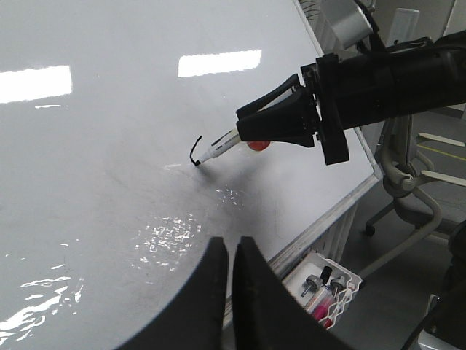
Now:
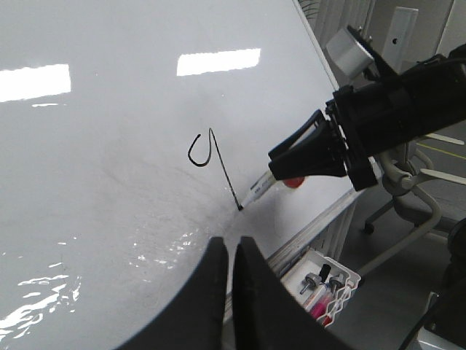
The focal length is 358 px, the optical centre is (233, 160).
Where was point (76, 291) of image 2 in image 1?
[78, 293]
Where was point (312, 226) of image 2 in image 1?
[313, 228]
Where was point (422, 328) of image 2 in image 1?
[423, 331]
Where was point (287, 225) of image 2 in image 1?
[288, 226]
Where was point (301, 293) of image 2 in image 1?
[302, 295]
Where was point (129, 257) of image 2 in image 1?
[131, 258]
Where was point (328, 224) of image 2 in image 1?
[329, 226]
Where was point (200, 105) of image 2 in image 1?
[202, 106]
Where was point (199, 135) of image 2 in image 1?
[200, 136]
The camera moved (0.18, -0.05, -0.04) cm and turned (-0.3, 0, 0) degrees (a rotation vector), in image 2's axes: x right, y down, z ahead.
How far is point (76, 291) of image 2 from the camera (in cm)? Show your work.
In image 1: (78, 293)
Lens distortion: small
Corrected for the turn = (78, 293) rotated by (0.3, 0, 0) degrees = (78, 291)
Disparity in x = 78 - 76 = 2 px, too small to triangulate
Depth by eye: about 26.8 cm
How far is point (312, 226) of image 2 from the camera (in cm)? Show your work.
In image 1: (313, 228)
Lens distortion: small
Corrected for the turn = (313, 228) rotated by (0.3, 0, 0) degrees = (313, 226)
Disparity in x = 313 - 312 = 1 px, too small to triangulate
Depth by eye: about 50.0 cm
